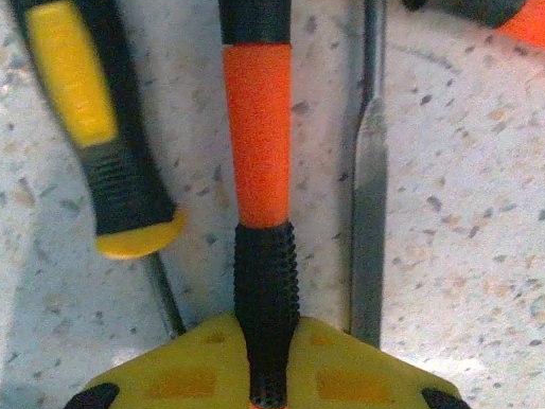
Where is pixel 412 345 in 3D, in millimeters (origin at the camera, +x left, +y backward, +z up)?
(-34, -100, -34)

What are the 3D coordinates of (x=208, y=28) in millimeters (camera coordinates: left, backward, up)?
(12, -76, 33)

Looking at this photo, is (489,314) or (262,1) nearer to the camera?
(262,1)

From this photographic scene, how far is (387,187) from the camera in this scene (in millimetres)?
87

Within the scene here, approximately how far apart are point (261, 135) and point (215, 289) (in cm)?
3.9

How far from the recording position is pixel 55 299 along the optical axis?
0.090 meters

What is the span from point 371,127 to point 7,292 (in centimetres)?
8.6

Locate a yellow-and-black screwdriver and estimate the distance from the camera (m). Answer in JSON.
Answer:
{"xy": [83, 98], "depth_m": 0.066}

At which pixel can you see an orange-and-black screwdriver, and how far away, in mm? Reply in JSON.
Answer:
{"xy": [260, 128], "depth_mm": 70}

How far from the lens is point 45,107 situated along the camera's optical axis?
0.256 feet

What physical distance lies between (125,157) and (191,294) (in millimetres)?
36

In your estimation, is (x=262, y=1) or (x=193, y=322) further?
(x=193, y=322)

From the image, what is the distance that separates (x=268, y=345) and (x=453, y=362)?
0.164ft

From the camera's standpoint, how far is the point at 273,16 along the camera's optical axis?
6.3 cm

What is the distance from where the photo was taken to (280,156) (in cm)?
7.3

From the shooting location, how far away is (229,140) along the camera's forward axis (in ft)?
0.270

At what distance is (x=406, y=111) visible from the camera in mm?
83

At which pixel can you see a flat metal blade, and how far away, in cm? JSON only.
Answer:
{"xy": [369, 202], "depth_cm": 8.8}

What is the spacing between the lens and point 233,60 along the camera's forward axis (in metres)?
0.067
